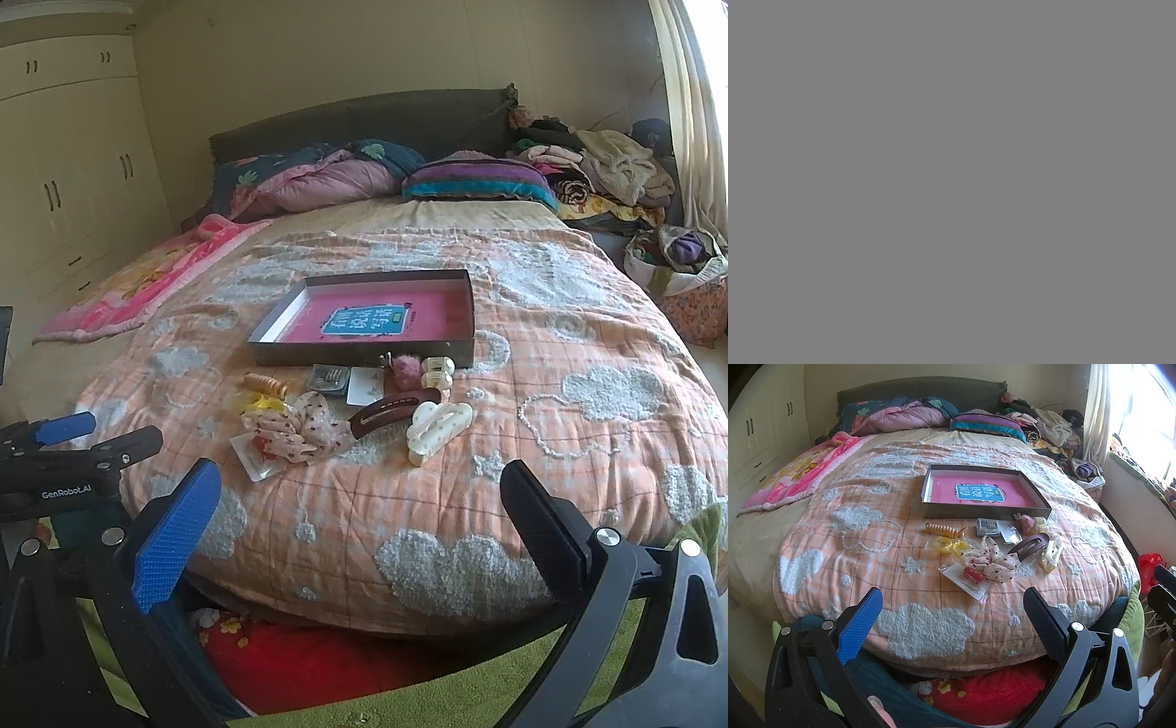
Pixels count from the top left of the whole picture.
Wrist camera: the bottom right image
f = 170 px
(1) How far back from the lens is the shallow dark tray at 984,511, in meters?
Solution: The camera is 0.351 meters from the shallow dark tray at 984,511.
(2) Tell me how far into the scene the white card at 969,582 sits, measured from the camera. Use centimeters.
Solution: About 25.6 centimeters from the camera.
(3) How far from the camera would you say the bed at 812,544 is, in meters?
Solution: I'd estimate 0.289 meters.
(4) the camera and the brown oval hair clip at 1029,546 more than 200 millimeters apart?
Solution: Yes
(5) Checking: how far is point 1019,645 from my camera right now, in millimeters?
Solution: The camera is 231 millimeters from point 1019,645.
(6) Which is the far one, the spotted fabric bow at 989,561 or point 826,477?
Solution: My answer is point 826,477.
